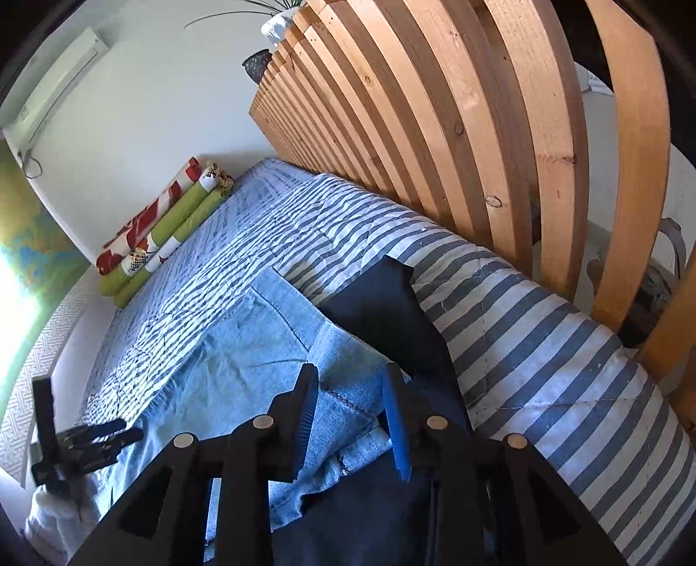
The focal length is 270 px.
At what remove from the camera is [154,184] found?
45.23 inches

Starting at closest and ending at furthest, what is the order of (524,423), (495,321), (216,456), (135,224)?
(216,456) → (524,423) → (495,321) → (135,224)

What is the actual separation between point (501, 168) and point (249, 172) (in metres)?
1.35

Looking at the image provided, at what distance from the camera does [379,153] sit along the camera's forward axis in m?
0.32

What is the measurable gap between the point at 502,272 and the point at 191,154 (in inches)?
62.40

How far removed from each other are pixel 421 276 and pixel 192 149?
4.994ft

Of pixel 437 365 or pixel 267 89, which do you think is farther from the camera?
pixel 267 89

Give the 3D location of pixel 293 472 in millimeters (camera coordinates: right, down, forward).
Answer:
(-15, 49, 62)

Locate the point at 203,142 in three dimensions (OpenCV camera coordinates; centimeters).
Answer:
(-79.0, -85.0, 114.8)

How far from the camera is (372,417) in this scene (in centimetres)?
14.2

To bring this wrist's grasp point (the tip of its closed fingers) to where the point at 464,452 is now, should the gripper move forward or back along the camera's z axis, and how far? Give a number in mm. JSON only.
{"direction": "back", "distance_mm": 70}

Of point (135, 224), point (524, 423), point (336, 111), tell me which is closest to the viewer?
point (524, 423)

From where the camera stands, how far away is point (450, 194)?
0.25m

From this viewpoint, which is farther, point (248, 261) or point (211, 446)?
point (248, 261)

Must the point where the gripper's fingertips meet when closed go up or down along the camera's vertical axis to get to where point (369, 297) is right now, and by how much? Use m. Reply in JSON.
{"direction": "up", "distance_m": 0.037}

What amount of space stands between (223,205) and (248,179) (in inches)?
7.21

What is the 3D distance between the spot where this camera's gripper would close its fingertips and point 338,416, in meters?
0.04

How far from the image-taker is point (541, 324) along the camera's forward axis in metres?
0.15

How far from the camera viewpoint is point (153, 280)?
944mm

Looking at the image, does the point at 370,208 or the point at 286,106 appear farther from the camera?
the point at 286,106

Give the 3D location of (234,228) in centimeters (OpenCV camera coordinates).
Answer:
(-30.3, -18.4, 65.9)

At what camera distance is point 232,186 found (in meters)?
1.21

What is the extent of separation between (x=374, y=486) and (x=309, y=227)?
14.02 inches

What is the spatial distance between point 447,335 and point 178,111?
1.63m

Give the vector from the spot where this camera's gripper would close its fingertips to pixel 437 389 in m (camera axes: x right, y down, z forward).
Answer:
(0.052, 0.018, 0.017)

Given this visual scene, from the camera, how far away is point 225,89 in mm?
1006

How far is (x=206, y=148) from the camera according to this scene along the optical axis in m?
1.17
